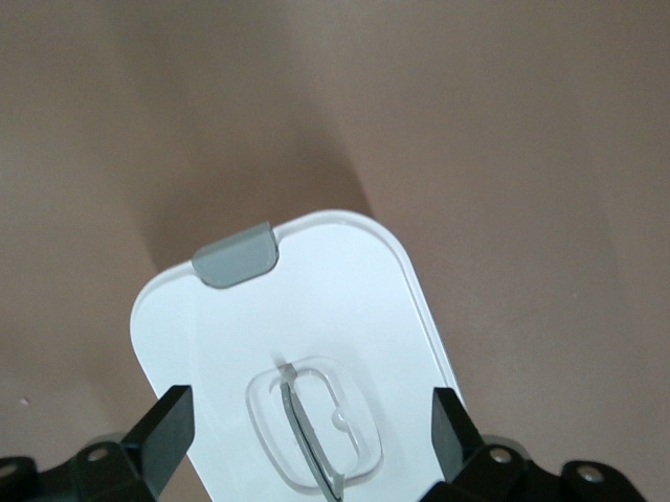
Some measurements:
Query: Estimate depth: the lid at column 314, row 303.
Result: 30.1 centimeters.
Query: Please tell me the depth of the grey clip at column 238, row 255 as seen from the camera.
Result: 28.9 centimeters.
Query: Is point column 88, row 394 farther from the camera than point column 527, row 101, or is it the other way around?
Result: Point column 88, row 394.
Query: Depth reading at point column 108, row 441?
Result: 11.2 centimeters.
